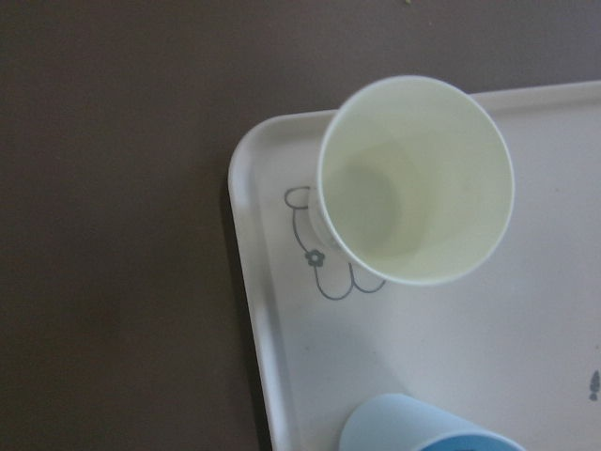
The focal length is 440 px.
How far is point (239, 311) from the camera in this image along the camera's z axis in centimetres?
22.9

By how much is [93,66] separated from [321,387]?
8.13 inches

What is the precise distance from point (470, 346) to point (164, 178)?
0.195 m

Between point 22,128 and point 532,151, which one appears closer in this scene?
point 22,128

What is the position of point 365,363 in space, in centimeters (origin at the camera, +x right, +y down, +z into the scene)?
(3.6, 7.4, 24.0)

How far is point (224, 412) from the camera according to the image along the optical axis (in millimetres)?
224

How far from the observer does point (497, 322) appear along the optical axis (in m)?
0.257

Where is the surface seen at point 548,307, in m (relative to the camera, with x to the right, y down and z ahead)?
(0.150, 0.048, 0.263)

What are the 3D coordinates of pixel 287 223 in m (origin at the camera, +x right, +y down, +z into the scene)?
(-0.007, -0.003, 0.235)

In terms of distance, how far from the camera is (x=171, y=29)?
23.5 cm

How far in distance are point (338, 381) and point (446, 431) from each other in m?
0.075

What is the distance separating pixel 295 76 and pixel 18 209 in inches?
6.25

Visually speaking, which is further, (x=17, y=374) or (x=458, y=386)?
(x=458, y=386)

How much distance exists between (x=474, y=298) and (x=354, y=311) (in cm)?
7.4

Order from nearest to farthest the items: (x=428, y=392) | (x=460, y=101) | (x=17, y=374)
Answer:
(x=460, y=101) → (x=17, y=374) → (x=428, y=392)

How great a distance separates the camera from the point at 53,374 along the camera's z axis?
0.212 metres

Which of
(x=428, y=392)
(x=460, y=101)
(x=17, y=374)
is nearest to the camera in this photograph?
(x=460, y=101)

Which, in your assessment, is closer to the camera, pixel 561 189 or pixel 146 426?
pixel 146 426

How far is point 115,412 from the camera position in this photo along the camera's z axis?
0.215 metres

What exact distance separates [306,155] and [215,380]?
0.417 feet

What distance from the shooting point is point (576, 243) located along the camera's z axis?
0.269 m

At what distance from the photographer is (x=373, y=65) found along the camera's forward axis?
0.252m

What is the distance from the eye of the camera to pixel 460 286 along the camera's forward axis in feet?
0.839
